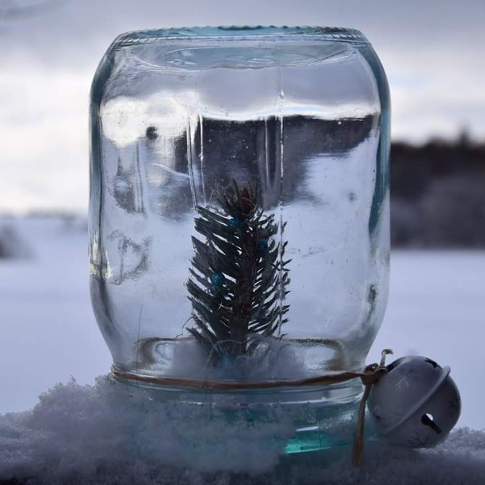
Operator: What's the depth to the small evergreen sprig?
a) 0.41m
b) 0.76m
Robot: a)
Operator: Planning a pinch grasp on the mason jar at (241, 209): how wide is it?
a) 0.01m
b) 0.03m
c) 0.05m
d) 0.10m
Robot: d)
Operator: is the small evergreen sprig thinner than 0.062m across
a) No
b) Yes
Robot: b)
